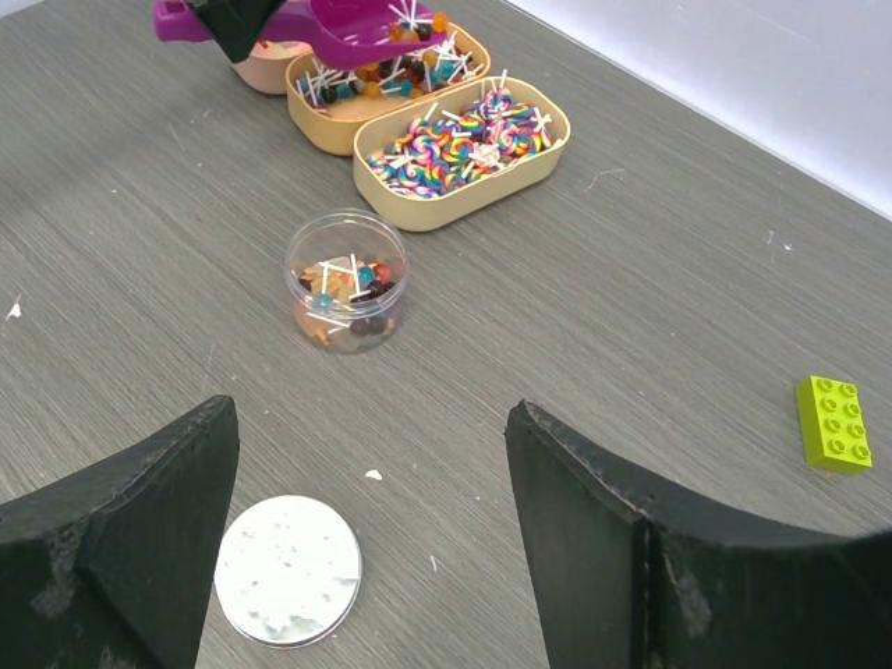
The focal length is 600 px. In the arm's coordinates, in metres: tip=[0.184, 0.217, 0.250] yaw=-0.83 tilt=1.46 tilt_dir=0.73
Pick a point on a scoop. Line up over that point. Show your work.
Scoop: at (343, 27)
Where the gripper would land: (344, 596)
Error right in the image ~ -0.017 m
Error up in the image ~ 0.395 m
Image right, in the arm's axes = (cos(yaw), sin(yaw)) = (cos(-0.83), sin(-0.83)) = (0.675, -0.738)
Image up, in the arm's axes = (-sin(yaw), cos(yaw)) = (0.738, 0.675)
Move = error right * image right + error up * image up = -0.017 * (0.675, -0.738) + 0.395 * (0.738, 0.675) = (0.280, 0.279) m
Target = tip + move = (0.184, 0.217) + (0.280, 0.279) = (0.464, 0.496) m
Distance to move = sqrt(0.280**2 + 0.279**2) = 0.395 m
Already lined up (within 0.02 m)? 0.395 >= 0.02, so no
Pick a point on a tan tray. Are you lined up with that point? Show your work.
Tan tray: at (413, 215)
Where the gripper would land: (344, 596)
Error right in the image ~ 0.044 m
Error up in the image ~ 0.274 m
Image right, in the arm's axes = (cos(yaw), sin(yaw)) = (cos(-0.83), sin(-0.83)) = (0.675, -0.738)
Image up, in the arm's axes = (-sin(yaw), cos(yaw)) = (0.738, 0.675)
Move = error right * image right + error up * image up = 0.044 * (0.675, -0.738) + 0.274 * (0.738, 0.675) = (0.232, 0.152) m
Target = tip + move = (0.184, 0.217) + (0.232, 0.152) = (0.416, 0.369) m
Distance to move = sqrt(0.232**2 + 0.152**2) = 0.277 m
Lined up (within 0.02 m)? 0.277 >= 0.02, so no
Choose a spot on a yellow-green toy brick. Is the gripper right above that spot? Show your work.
Yellow-green toy brick: at (827, 397)
Where the gripper would land: (344, 596)
Error right in the image ~ 0.332 m
Error up in the image ~ 0.130 m
Image right, in the arm's axes = (cos(yaw), sin(yaw)) = (cos(-0.83), sin(-0.83)) = (0.675, -0.738)
Image up, in the arm's axes = (-sin(yaw), cos(yaw)) = (0.738, 0.675)
Move = error right * image right + error up * image up = 0.332 * (0.675, -0.738) + 0.130 * (0.738, 0.675) = (0.320, -0.157) m
Target = tip + move = (0.184, 0.217) + (0.320, -0.157) = (0.504, 0.060) m
Distance to move = sqrt(0.320**2 + (-0.157)**2) = 0.356 m
Lined up (within 0.02 m)? 0.356 >= 0.02, so no
